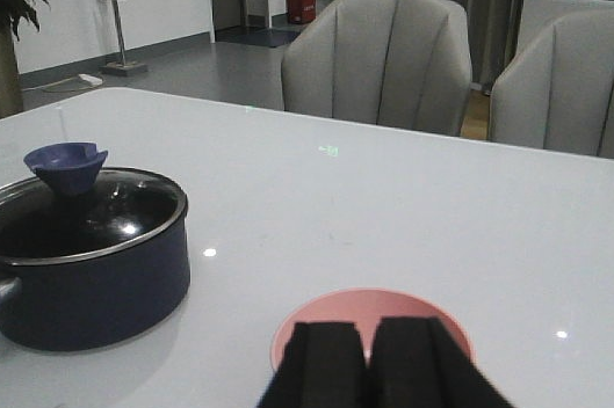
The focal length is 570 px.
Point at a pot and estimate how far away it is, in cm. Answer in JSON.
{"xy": [87, 263], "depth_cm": 41.3}
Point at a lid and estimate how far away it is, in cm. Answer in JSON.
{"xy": [36, 225], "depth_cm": 44.2}
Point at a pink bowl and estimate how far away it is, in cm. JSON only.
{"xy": [361, 306], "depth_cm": 43.6}
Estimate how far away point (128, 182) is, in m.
0.519
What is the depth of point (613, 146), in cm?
119.2
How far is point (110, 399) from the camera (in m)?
0.409
